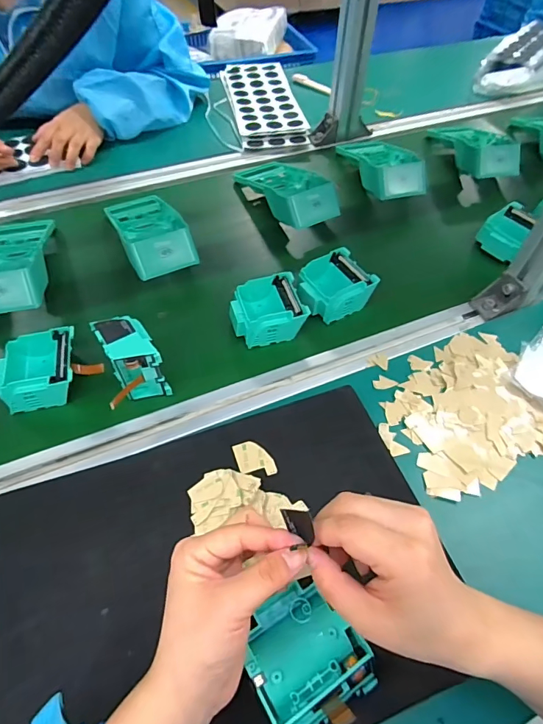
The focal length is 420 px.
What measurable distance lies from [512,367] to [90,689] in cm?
46.9

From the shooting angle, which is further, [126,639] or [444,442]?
[444,442]

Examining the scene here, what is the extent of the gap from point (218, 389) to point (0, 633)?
263mm

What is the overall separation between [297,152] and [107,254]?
0.39 m

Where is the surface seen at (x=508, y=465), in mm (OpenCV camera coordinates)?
(226, 98, 401)

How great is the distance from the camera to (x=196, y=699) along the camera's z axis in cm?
22.0

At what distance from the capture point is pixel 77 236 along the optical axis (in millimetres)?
599

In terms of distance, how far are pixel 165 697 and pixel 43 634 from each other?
0.452 ft

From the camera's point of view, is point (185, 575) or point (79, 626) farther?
point (79, 626)

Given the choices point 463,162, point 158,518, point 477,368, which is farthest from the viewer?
point 463,162

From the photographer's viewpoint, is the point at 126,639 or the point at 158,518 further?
the point at 158,518

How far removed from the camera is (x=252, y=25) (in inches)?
59.99

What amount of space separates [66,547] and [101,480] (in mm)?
57

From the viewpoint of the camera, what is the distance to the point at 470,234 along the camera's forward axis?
617mm

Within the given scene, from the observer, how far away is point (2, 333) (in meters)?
0.50

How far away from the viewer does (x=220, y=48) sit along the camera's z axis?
1.55m

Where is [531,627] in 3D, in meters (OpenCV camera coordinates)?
(0.154, 0.157, 0.250)

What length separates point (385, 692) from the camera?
296 millimetres

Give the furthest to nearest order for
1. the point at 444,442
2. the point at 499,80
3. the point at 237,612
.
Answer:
the point at 499,80 > the point at 444,442 > the point at 237,612

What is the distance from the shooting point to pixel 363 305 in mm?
510

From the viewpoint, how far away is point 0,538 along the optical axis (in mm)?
339

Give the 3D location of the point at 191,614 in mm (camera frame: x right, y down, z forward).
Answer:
(-44, 138, 231)

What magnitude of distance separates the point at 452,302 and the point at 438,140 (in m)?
0.40
